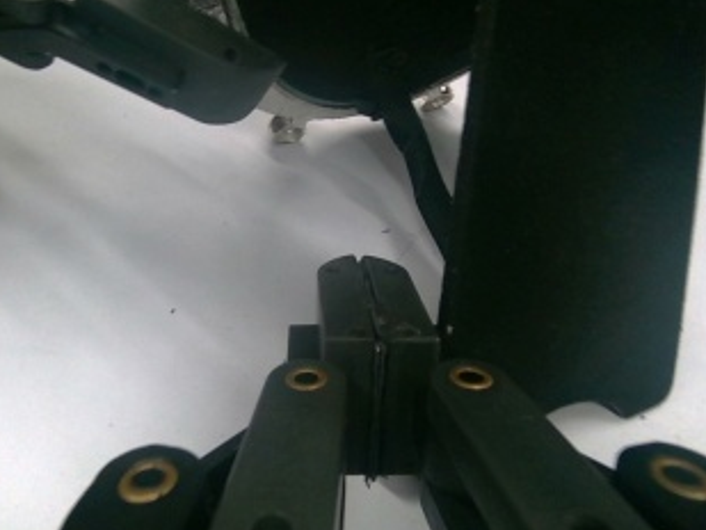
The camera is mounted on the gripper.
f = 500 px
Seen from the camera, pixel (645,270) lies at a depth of 0.124 m.
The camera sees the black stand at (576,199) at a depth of 0.114 m.
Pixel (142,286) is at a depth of 0.136 m.
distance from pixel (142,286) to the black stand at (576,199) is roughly 0.113 m
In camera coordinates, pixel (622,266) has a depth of 0.122 m.
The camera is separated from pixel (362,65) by 0.140 m.
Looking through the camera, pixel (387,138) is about 0.180 m away.
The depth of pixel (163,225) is 0.149 m.
